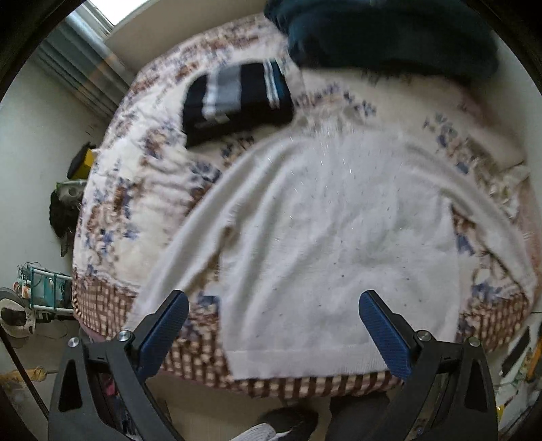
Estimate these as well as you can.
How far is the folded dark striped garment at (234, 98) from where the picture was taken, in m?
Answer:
approx. 0.436 metres
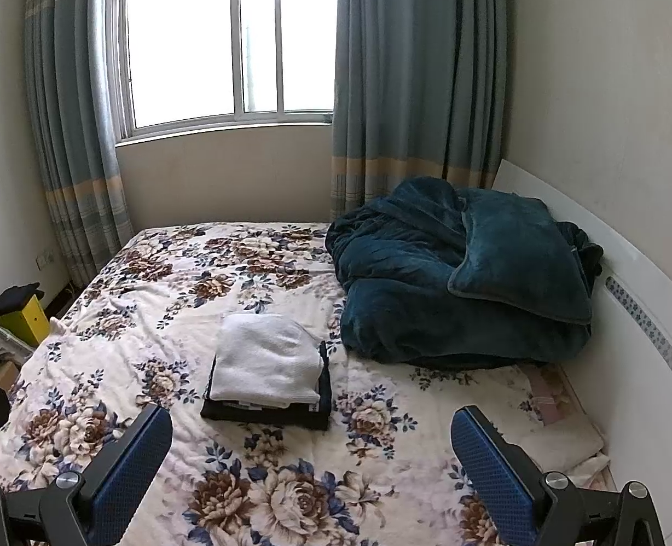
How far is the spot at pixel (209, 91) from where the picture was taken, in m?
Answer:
approx. 1.659 metres
